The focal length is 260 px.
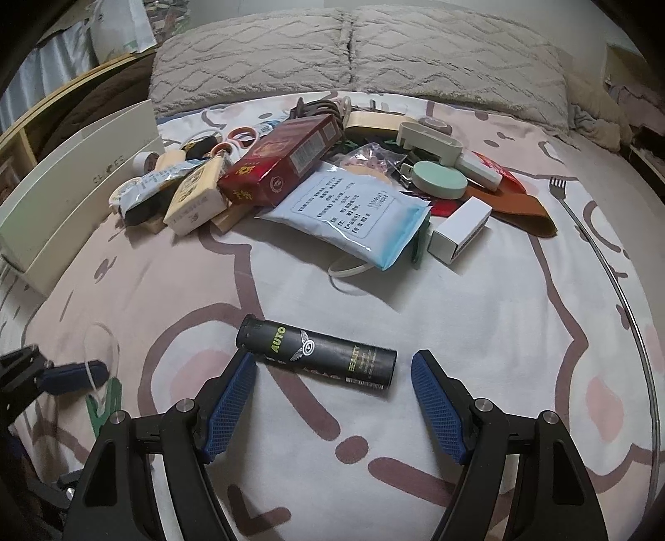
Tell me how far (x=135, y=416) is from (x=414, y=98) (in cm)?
50.2

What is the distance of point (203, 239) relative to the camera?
0.592 ft

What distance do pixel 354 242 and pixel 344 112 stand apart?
0.603 ft

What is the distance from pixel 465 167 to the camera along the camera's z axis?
19.2 centimetres

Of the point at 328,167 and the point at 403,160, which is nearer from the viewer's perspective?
the point at 328,167

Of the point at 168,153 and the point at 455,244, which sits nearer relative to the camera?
the point at 455,244

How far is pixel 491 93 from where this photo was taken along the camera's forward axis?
41.5 centimetres

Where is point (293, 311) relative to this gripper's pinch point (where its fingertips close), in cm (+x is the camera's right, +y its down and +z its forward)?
(-2.3, -2.3, 0.6)

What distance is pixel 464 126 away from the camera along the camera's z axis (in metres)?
0.305

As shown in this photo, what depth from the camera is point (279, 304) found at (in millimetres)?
138

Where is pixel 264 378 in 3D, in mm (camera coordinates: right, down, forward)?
(-33, 43, 113)

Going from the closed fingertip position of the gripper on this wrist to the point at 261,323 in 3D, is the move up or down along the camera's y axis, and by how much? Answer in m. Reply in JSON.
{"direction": "up", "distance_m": 0.018}

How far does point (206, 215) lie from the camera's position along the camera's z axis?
173mm

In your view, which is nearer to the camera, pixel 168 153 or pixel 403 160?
pixel 403 160

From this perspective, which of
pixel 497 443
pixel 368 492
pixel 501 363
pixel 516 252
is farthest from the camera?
pixel 516 252

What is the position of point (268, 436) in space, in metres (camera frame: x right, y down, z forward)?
(-0.029, 0.065, 0.096)

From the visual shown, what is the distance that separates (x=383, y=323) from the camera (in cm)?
12.9

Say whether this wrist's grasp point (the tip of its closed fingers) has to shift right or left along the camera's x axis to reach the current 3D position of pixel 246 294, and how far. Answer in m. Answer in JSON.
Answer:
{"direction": "left", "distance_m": 0.052}

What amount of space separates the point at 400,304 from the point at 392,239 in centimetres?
3.5

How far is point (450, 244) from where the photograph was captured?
0.465 ft

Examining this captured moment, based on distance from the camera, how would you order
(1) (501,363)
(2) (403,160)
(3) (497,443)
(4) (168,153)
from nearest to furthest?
(3) (497,443)
(1) (501,363)
(2) (403,160)
(4) (168,153)

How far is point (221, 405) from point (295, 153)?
0.486 feet

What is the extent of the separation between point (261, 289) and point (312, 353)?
5.3 cm

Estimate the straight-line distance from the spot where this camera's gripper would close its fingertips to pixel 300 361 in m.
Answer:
0.025

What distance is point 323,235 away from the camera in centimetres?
13.6

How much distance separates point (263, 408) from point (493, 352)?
0.118m

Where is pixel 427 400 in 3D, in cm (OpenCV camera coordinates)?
(3.8, 4.6, 9.3)
